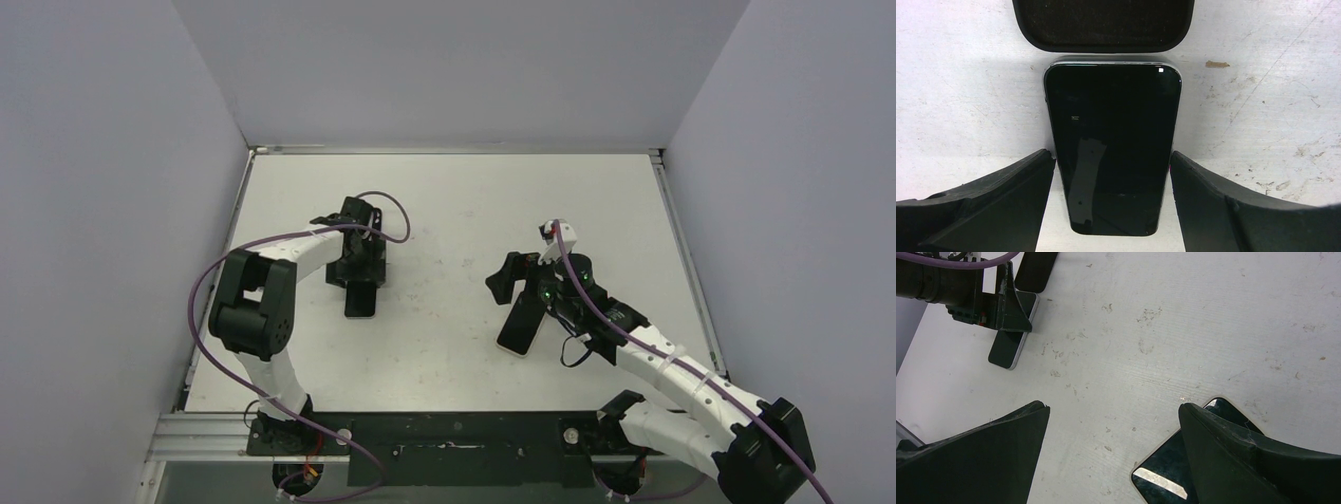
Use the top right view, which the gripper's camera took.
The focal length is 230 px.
Q: Are the gripper and the phone case at (1103, 24) aligned to within 2 in?
A: nope
Q: How far away along the pointing direction is the phone case at (1103, 24) from the gripper fingertips in inches? Answer in a sentence.
A: Along the tool axis, the phone case at (1103, 24) sits beyond the tool tip by 0.8 in.
